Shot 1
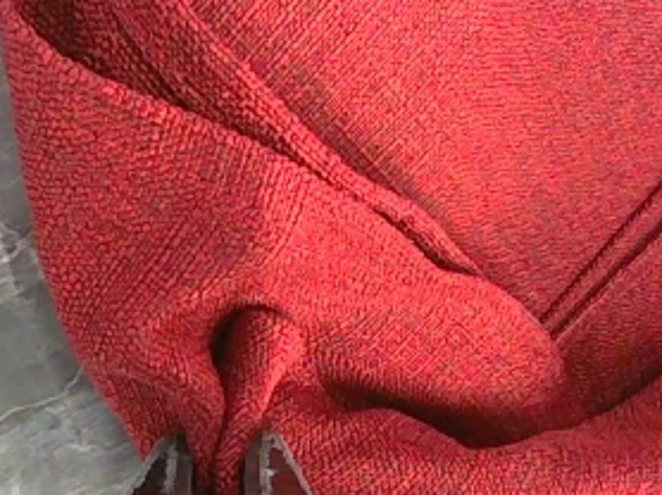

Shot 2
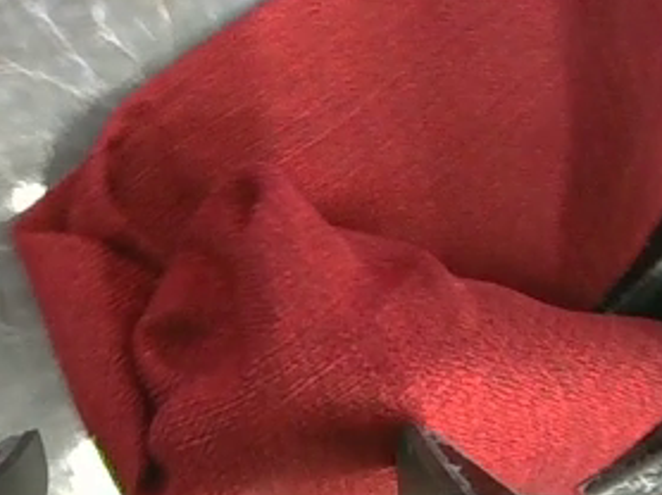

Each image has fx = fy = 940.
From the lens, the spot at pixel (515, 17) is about 0.222 m away.
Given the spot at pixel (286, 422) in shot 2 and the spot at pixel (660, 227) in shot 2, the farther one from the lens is the spot at pixel (660, 227) in shot 2.
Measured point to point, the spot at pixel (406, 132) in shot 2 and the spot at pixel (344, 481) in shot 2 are 0.084 m apart.
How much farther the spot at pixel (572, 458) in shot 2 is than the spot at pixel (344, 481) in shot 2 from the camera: 0.028 m.
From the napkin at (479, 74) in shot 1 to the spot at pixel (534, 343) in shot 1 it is 0.057 m.
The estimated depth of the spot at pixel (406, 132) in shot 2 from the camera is 0.207 m.
